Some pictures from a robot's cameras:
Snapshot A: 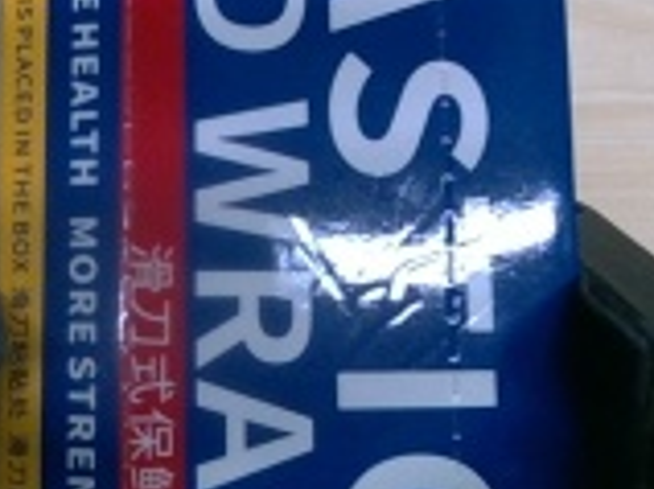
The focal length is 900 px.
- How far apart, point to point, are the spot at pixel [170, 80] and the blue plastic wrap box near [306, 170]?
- About 15 mm.
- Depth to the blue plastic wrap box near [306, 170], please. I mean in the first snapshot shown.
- About 84 mm.
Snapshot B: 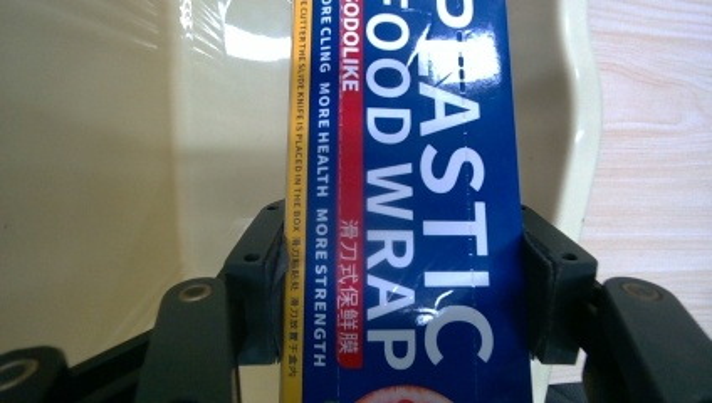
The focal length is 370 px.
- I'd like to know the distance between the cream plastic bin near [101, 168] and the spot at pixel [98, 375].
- About 115 mm.
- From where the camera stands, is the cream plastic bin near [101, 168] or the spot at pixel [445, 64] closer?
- The spot at pixel [445, 64].
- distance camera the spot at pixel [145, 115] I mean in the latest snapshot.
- About 186 mm.
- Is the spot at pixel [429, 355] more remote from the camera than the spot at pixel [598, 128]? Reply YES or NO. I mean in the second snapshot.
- NO.
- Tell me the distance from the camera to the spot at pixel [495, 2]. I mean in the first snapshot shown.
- About 90 mm.
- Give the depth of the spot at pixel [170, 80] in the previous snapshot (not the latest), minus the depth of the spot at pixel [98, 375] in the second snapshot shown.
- 22 mm.
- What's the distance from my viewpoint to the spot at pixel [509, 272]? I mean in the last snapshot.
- About 80 mm.
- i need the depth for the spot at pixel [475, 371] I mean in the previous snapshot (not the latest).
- About 86 mm.
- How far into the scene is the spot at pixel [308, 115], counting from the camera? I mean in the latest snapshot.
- About 85 mm.
